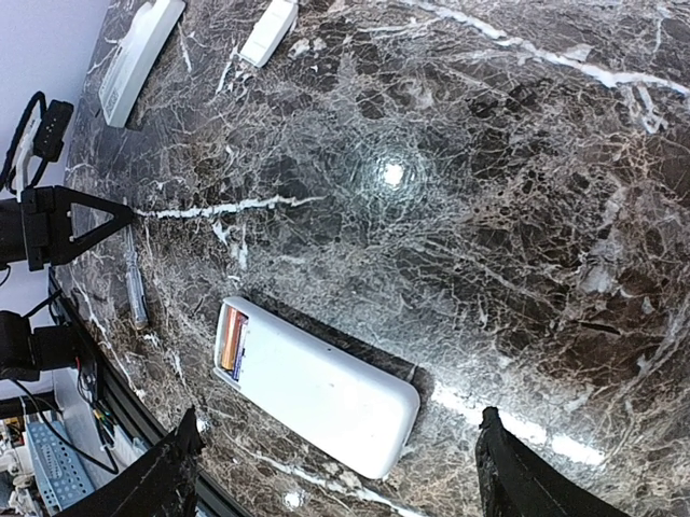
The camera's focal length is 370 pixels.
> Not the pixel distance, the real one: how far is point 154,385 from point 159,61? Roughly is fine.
31 cm
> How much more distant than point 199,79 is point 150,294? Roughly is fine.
4 cm
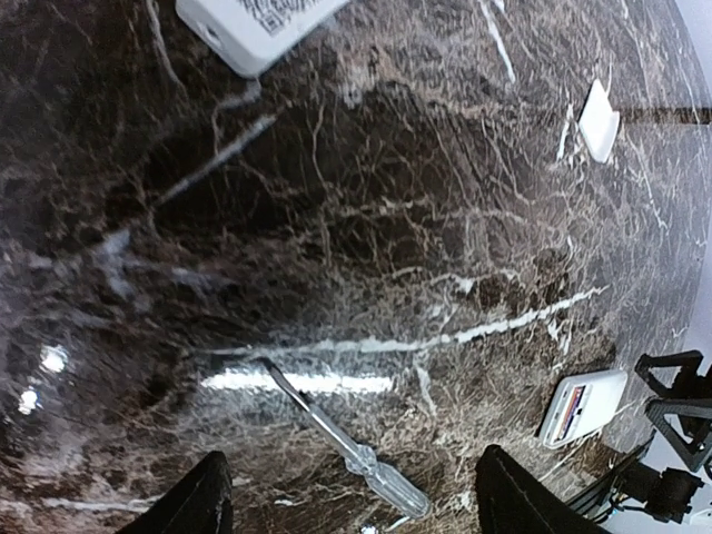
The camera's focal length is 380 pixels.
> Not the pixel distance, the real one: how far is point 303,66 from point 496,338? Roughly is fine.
15 cm
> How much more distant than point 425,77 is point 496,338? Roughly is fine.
5 cm
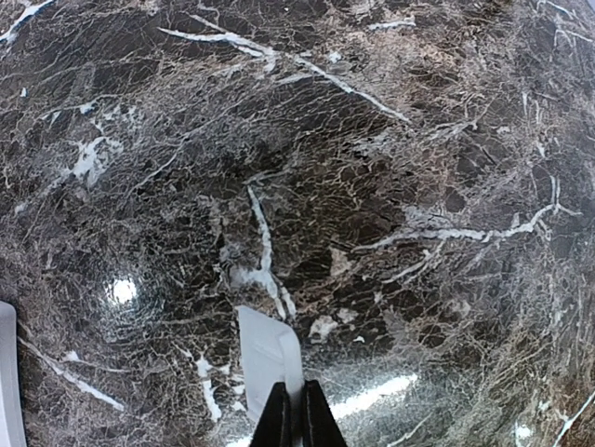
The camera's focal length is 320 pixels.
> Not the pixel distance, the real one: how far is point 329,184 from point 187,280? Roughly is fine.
9 cm
